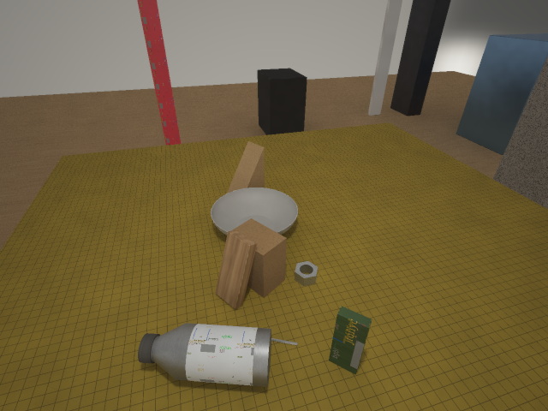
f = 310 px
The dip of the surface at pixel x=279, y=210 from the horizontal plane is 36°.
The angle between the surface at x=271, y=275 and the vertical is 0°.
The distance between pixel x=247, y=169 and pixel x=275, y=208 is 10.4 cm.
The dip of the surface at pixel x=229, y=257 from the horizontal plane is 70°.
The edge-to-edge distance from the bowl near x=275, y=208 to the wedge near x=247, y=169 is 1.9 cm.
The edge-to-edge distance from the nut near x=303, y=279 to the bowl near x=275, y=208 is 5.7 cm.
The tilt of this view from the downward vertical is 56°.
